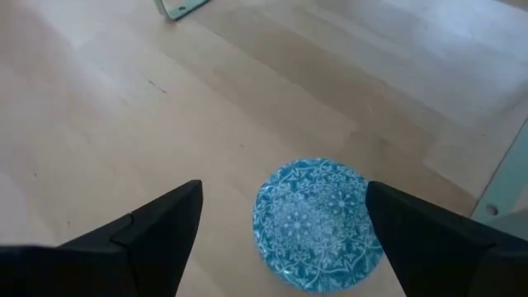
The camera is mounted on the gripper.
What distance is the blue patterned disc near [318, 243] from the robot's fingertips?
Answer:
Approx. 1.2 in.
